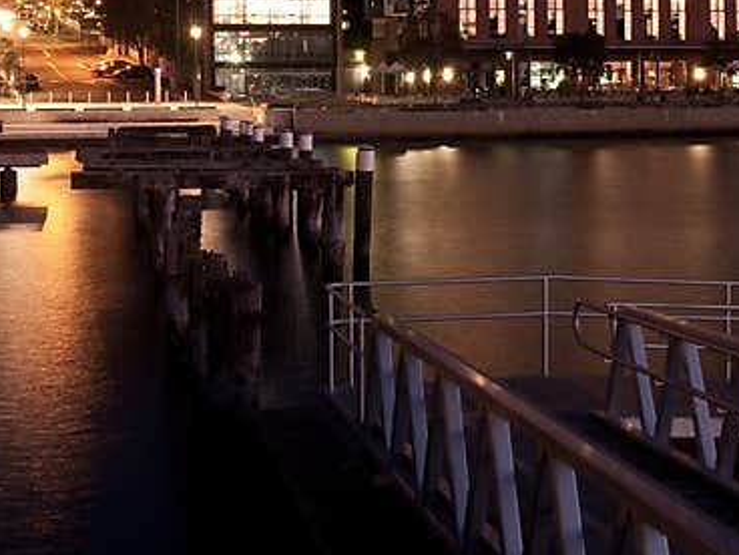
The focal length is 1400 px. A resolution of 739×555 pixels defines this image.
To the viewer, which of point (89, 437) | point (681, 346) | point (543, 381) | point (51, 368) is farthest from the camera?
point (51, 368)

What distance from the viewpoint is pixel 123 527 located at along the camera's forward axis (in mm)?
16946

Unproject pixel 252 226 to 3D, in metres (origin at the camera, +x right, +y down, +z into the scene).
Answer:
(-4.36, -1.92, 51.83)

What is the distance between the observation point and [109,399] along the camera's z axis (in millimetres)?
23914

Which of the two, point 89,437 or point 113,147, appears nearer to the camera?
point 89,437

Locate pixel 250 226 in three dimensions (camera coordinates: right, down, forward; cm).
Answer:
(-447, -193, 5217)

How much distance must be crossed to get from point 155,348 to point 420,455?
17481mm

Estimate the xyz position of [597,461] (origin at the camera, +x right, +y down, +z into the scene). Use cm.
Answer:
(117, 93, 728)

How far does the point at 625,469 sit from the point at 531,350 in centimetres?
2202

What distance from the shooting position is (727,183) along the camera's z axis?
2892 inches

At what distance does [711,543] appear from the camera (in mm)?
6119

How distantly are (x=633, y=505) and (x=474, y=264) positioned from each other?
125 ft

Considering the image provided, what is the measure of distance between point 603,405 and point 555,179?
60628 mm

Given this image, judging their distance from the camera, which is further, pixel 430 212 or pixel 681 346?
pixel 430 212

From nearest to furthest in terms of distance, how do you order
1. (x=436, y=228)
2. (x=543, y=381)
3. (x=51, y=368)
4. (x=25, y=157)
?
1. (x=543, y=381)
2. (x=51, y=368)
3. (x=436, y=228)
4. (x=25, y=157)

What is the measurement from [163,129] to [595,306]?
58.2 meters

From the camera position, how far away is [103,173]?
37.7 m

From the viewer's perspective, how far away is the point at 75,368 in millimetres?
26482

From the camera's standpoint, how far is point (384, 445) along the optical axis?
13.1 m

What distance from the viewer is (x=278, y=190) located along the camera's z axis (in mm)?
47114

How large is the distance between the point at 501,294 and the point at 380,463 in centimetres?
2645

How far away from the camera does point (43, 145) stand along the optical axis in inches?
3032

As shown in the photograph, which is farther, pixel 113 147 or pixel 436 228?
pixel 436 228
